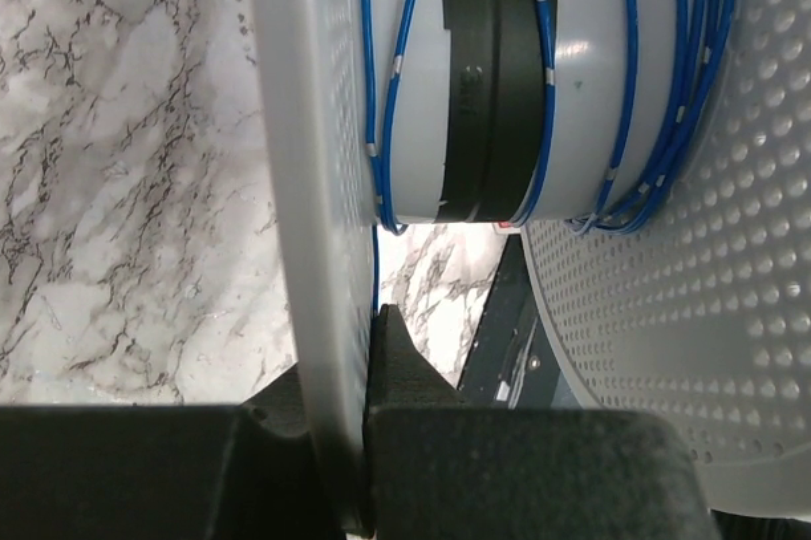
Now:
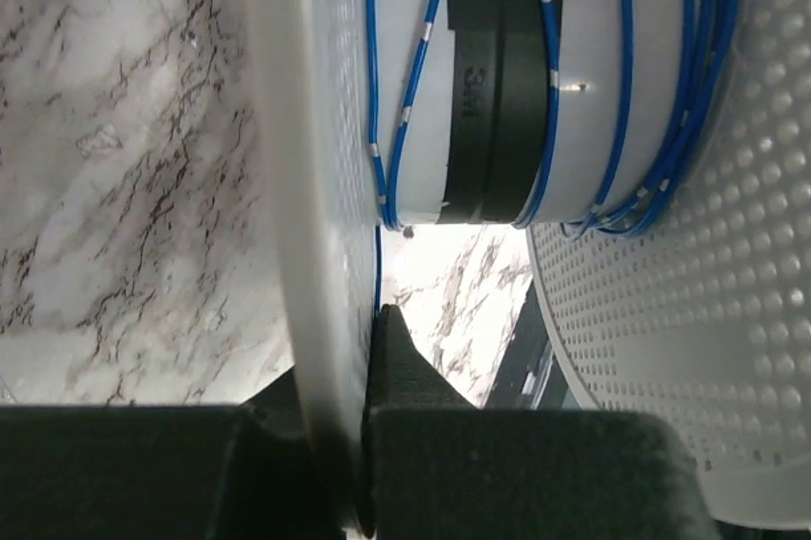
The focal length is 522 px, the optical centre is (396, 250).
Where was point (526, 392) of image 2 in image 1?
[500, 398]
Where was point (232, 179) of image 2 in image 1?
[203, 197]
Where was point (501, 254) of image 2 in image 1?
[448, 268]
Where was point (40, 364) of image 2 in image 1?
[74, 304]
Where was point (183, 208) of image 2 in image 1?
[169, 214]
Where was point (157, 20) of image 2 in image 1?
[150, 101]
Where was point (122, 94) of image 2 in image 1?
[129, 143]
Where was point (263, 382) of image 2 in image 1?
[232, 343]
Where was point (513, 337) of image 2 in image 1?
[474, 344]
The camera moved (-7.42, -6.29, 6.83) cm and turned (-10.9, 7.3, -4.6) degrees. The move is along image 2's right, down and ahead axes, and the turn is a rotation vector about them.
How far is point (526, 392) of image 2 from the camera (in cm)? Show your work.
Same point in image 1: (500, 398)
Lens distortion: small
With the camera's turn undone = (500, 398) rotated by (10.9, -7.3, 4.6) degrees = (422, 298)
Disparity in x = 422 - 526 = -104 px
Pixels from centre = 422 - 396 = 26 px
Depth = (focal length * move right - pixels from centre * move ahead) / disparity = (522 * (-7.42) - 26 * 6.83) / (-104) = (-3873.24 - 177.58) / (-104) = -4050.82 / (-104) = 39.0 cm
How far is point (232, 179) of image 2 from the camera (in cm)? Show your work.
Same point in image 1: (203, 197)
Lens distortion: small
With the camera's turn undone = (203, 197) rotated by (10.9, -7.3, 4.6) degrees = (122, 67)
Disparity in y = 67 - 179 = -112 px
Pixels from centre = 67 - 250 = -183 px
Depth = (focal length * move down - pixels from centre * move ahead) / disparity = (522 * (-6.29) - (-183) * 6.83) / (-112) = (-3283.38 - (-1249.89)) / (-112) = -2033.49 / (-112) = 18.2 cm
